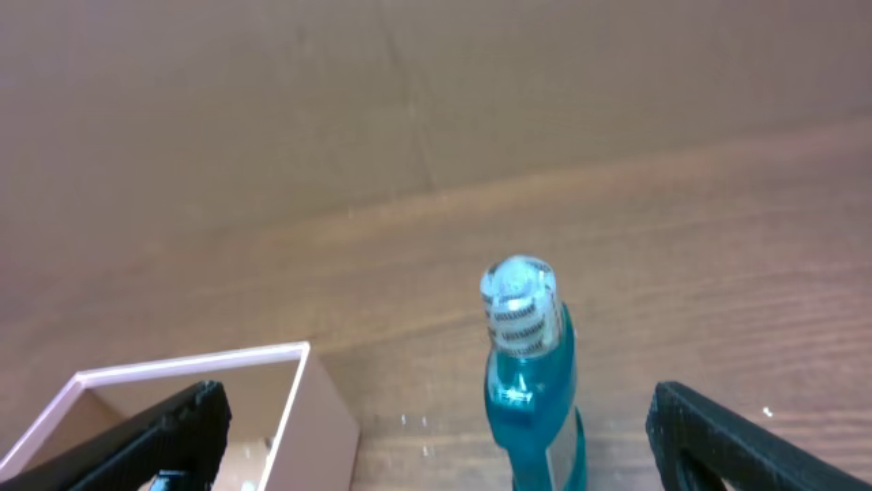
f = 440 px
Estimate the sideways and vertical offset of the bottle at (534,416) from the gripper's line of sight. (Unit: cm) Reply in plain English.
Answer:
It needs 4.2 centimetres to the right and 7.1 centimetres down.
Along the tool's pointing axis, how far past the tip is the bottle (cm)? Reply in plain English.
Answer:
Close to 6.6 centimetres.
